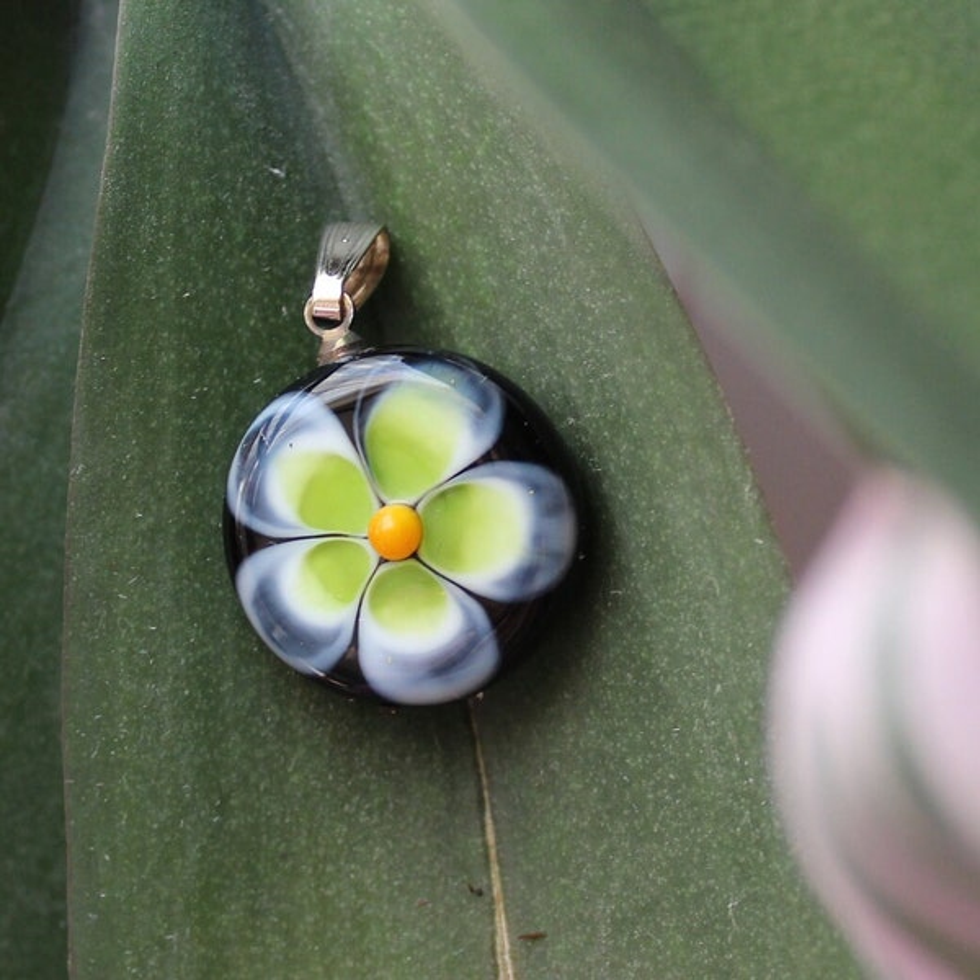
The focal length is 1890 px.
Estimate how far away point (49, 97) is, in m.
0.14
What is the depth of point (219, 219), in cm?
12.3
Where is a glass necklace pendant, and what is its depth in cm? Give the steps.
Location: (397, 508)
Endpoints: (342, 224), (433, 701)
Size in the image = sqrt((433 - 342)^2 + (701 - 224)^2) = 486 px
Real size ≈ 3.1 cm
Distance = focal length * real size / size in the image = 1890 * 3.1 / 486 = 12.1 cm
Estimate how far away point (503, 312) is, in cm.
11.9
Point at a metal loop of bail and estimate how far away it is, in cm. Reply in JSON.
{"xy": [343, 285], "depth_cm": 11.9}
